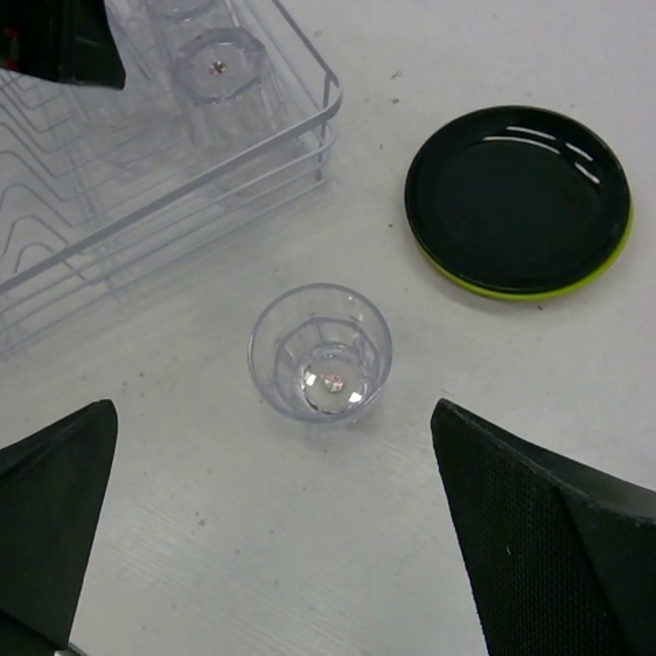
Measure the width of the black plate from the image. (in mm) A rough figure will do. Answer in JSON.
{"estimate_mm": 147}
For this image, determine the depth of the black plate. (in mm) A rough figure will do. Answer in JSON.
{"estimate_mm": 383}
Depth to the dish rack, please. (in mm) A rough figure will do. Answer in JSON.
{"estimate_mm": 509}
